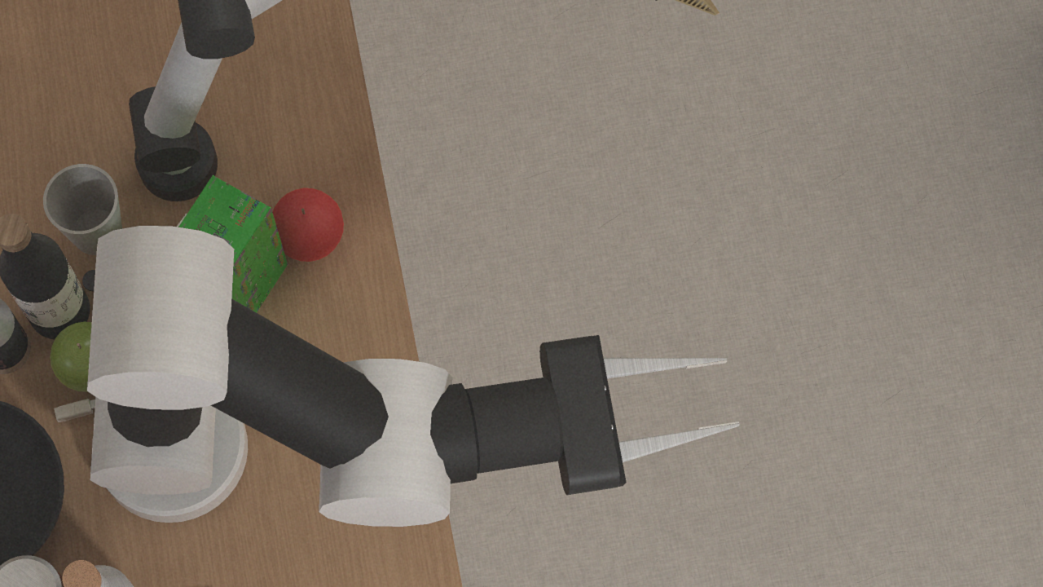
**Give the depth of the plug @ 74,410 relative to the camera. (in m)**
2.30 m

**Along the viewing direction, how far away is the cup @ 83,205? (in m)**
2.36 m

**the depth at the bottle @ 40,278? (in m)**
2.19 m

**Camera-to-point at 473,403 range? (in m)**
2.03 m

